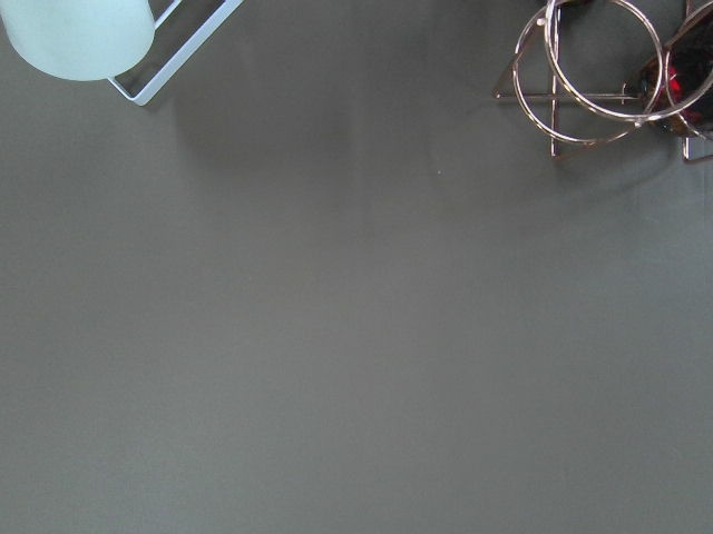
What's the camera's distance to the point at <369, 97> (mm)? Close to 364 mm.
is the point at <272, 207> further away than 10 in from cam Yes.
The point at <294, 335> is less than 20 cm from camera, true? No.
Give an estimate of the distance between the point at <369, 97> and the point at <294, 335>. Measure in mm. I'd say 178 mm.
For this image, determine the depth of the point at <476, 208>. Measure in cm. Around 36.5 cm.
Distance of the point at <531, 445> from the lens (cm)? The depth is 37.2 cm.
